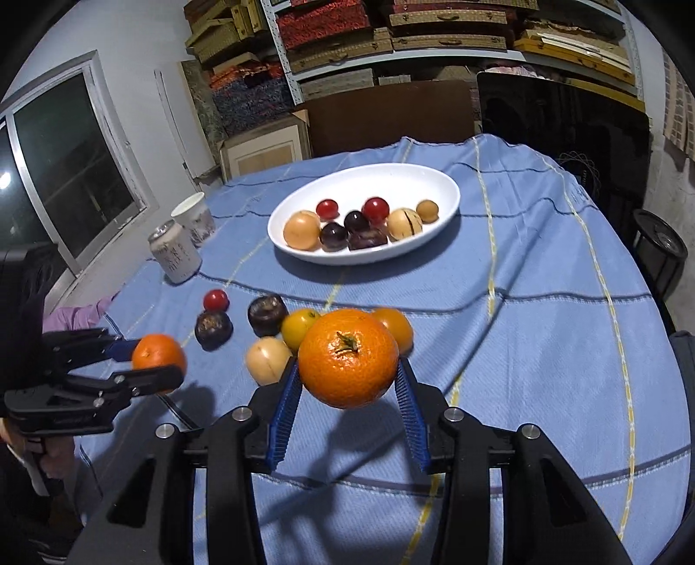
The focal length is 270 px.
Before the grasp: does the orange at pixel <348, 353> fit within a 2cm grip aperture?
Nope

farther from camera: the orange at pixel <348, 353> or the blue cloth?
The blue cloth lies farther out.

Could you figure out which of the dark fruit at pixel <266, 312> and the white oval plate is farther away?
Looks like the white oval plate.

